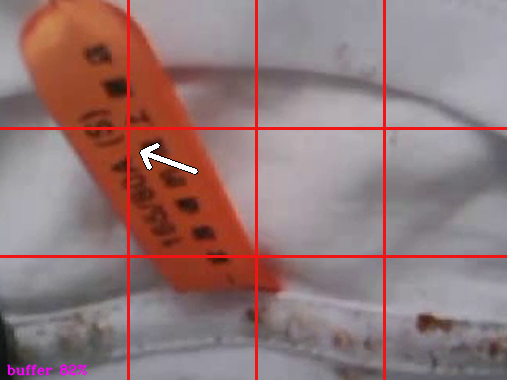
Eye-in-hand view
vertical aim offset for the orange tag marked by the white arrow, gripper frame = Up: 3.8cm
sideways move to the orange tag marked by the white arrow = Left: 2.3cm
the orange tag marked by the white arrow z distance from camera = 9.9cm
